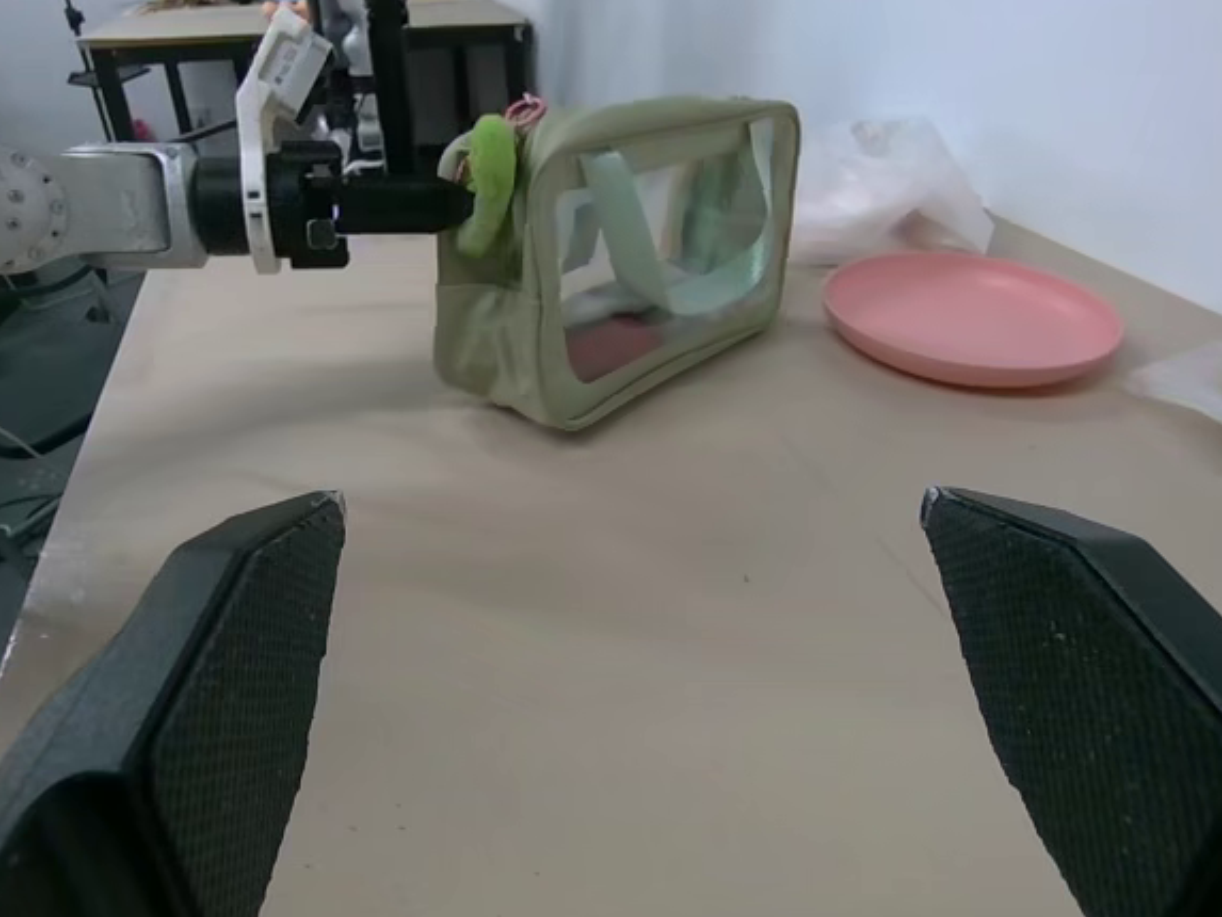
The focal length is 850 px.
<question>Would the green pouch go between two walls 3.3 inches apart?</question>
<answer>No</answer>
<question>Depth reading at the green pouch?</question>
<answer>18.8 inches</answer>
